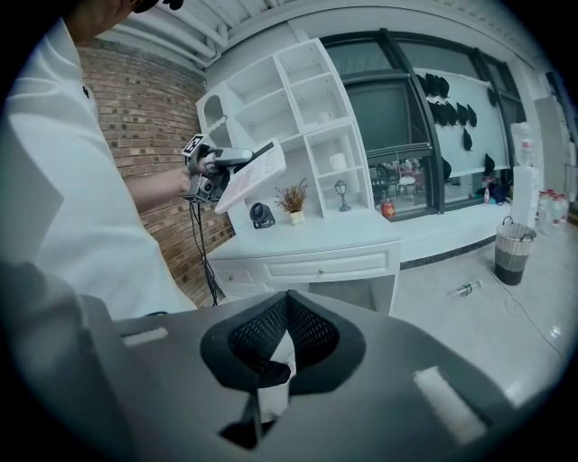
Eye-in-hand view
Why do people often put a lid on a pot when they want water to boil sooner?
The lid keeps heat and steam from escaping, so the water warms up faster.
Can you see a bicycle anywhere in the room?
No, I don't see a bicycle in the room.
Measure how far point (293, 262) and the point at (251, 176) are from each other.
43.5 cm
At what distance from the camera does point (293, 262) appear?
54.9 cm
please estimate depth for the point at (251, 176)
17.9 cm
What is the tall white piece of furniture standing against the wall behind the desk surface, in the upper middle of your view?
It's a white shelving unit with open compartments.
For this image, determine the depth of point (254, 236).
87.8 cm
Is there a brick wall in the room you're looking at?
Yes, on the left.
